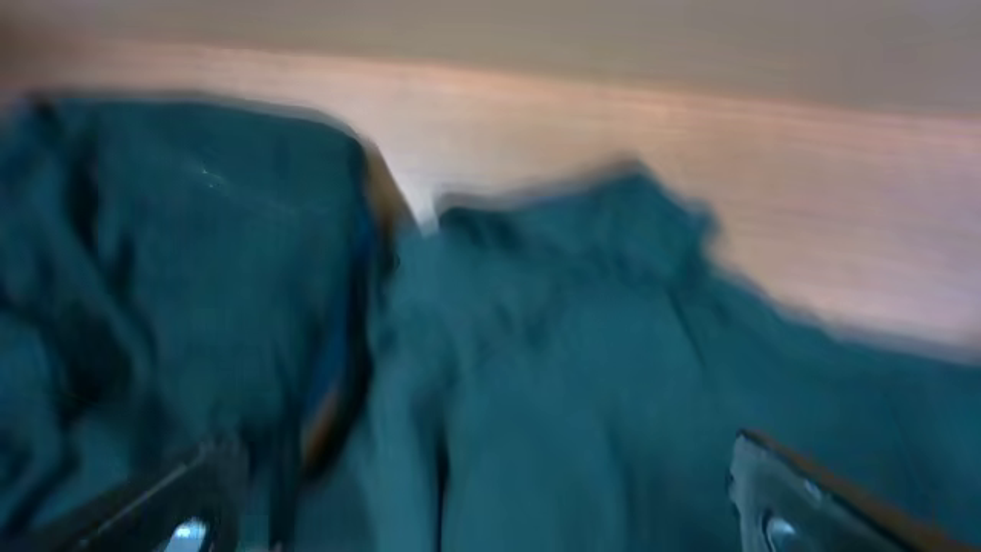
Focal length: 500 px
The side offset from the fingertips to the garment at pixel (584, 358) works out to 6.0 centimetres to the right.
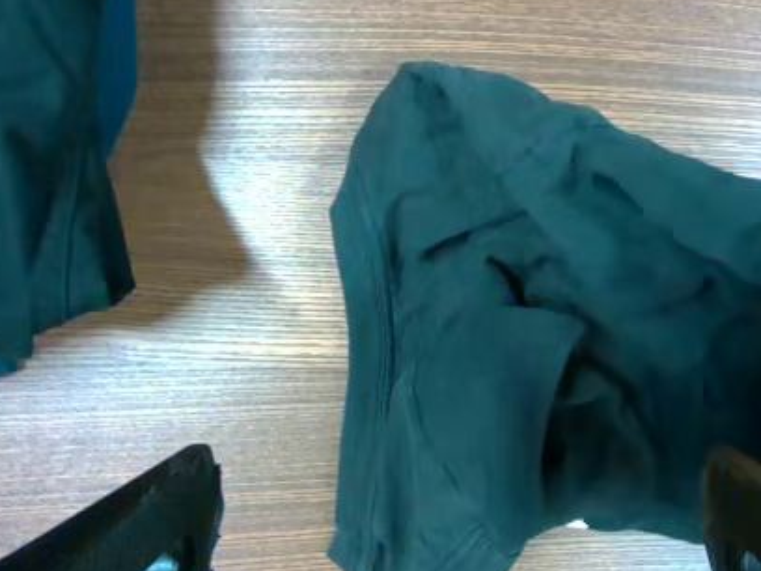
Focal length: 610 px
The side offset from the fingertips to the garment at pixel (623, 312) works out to 7.8 centimetres to the right.
